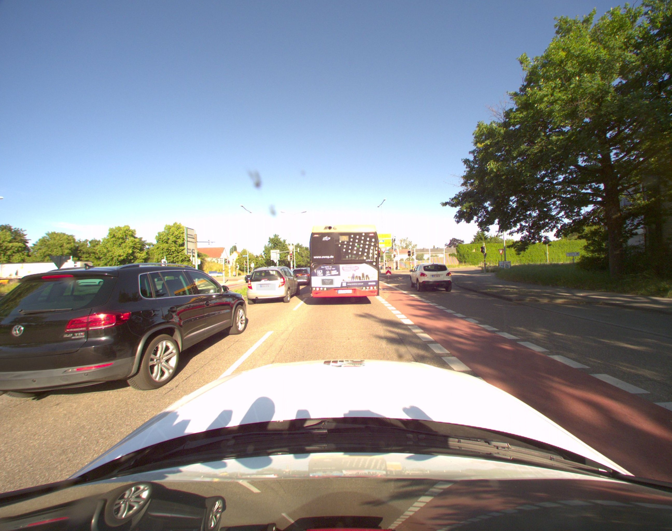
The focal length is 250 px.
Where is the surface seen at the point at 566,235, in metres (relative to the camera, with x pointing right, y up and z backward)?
(14.60, 1.83, -16.23)

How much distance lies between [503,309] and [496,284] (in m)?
7.89

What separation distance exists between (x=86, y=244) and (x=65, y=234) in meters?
16.6

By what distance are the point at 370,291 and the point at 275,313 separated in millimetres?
3439

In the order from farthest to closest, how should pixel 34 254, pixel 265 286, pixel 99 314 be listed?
pixel 34 254 > pixel 265 286 > pixel 99 314

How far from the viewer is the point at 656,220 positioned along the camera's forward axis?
1473cm

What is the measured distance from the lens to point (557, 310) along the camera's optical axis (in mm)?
7869

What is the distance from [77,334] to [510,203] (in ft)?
58.9

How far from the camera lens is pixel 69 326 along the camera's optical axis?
265 cm

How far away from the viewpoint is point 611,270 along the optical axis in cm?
1143

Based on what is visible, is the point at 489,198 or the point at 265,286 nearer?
the point at 265,286

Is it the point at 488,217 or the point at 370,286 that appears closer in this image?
the point at 370,286

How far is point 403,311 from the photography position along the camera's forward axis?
26.6 feet

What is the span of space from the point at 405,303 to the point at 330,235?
383 cm

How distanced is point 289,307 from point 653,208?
2009 centimetres

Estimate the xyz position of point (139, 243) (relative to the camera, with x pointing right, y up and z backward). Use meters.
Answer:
(-46.00, 4.60, -57.60)

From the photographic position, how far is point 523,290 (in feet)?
38.5

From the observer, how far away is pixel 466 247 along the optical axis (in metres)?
64.9

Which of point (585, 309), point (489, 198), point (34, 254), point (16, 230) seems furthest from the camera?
point (16, 230)

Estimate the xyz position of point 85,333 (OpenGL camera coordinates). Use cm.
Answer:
(-282, -76, -278)

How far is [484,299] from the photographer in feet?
35.1

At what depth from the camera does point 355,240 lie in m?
9.02

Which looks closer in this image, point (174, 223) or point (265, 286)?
point (265, 286)
